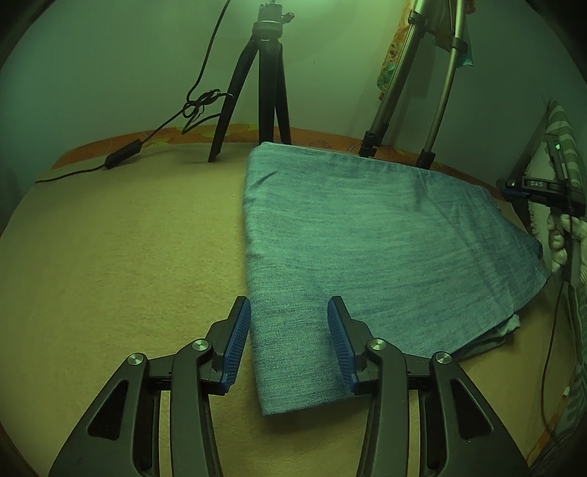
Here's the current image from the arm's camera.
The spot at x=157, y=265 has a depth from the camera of 15 cm.
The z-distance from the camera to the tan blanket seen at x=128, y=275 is 14 cm.
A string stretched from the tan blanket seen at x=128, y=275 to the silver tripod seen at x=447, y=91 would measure 54 cm.
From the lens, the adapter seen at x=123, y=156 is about 22 cm away.
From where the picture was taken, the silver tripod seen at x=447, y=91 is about 27 cm away.
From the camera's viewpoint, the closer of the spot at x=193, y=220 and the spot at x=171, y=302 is the spot at x=171, y=302.
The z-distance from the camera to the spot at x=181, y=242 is 16 cm.
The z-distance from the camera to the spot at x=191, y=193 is 20 cm.
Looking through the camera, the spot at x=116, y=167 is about 22 cm away.
